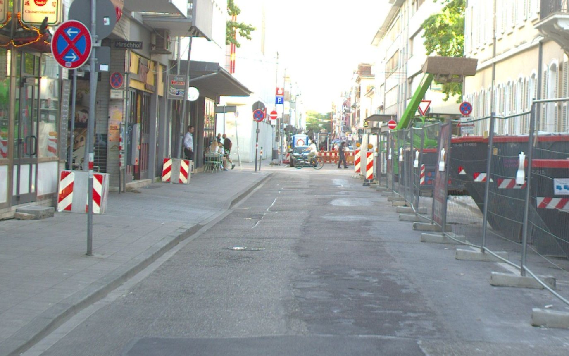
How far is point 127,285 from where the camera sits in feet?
52.1

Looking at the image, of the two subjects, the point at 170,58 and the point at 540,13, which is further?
the point at 540,13

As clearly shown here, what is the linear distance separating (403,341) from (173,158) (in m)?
33.2

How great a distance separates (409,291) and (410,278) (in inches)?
61.3

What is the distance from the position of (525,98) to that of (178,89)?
12.6 m

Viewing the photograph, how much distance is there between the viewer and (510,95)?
54.3 metres

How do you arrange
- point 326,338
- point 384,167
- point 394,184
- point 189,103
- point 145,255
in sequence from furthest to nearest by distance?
point 384,167, point 394,184, point 189,103, point 145,255, point 326,338

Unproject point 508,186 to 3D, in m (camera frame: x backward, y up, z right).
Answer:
(-21.72, -0.13, 3.44)

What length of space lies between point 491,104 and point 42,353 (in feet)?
166

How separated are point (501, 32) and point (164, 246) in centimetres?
3811

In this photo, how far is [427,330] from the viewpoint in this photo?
1239 cm

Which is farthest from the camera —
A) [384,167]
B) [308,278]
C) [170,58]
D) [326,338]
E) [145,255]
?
[384,167]

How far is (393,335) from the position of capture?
12.0m

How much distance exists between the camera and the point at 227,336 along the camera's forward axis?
1192 cm

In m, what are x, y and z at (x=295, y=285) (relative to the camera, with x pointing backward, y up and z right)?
(-16.16, -1.21, 0.13)

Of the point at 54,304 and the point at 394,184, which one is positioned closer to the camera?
the point at 54,304

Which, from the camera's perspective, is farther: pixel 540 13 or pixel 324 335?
pixel 540 13

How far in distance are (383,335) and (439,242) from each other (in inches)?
516

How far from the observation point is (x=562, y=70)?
136ft

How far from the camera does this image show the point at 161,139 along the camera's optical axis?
42.0 meters

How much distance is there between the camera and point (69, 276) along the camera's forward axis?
16238 millimetres

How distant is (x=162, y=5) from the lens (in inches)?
1232

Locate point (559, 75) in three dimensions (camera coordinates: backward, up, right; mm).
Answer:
(-41887, 3024, 8167)
